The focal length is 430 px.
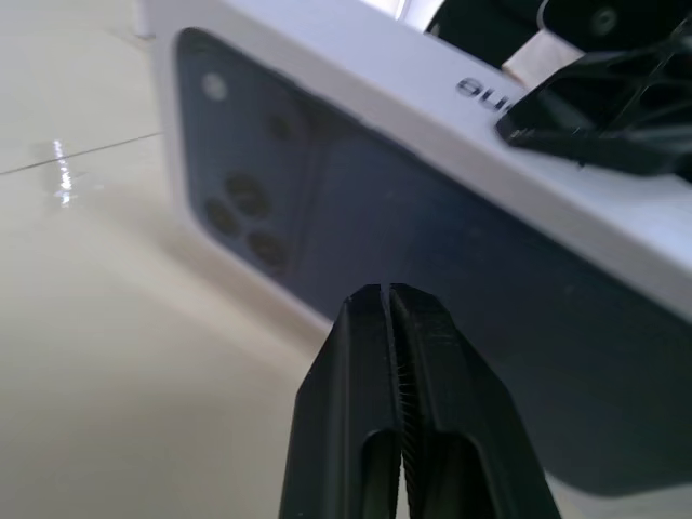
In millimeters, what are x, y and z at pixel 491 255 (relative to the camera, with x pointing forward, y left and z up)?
(93, -32, 1)

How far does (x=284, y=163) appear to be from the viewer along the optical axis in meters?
0.113

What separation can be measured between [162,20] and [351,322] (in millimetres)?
89

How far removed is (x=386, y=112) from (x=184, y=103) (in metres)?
0.065

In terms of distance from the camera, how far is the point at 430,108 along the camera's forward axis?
0.085m

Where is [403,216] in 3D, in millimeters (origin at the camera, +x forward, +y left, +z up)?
(100, -14, 10)

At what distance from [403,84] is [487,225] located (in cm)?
3.4

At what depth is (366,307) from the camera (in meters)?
0.077

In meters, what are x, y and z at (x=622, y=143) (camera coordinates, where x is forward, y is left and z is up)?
(0.083, -0.055, 0.023)

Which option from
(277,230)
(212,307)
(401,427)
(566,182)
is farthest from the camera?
(212,307)

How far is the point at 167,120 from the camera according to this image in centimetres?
13.2

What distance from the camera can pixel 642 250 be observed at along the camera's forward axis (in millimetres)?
77

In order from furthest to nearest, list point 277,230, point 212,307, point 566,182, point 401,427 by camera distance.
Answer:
point 212,307 > point 277,230 > point 566,182 > point 401,427

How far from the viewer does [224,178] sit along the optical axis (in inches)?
5.36

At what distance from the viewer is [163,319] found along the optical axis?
170mm

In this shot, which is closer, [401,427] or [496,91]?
[401,427]

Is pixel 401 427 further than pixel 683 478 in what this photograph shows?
No

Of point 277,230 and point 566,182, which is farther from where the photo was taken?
point 277,230

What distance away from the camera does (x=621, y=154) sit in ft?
0.280

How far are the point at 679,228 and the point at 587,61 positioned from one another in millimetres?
42

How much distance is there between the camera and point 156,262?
0.192 meters

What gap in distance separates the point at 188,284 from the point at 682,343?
17.0cm
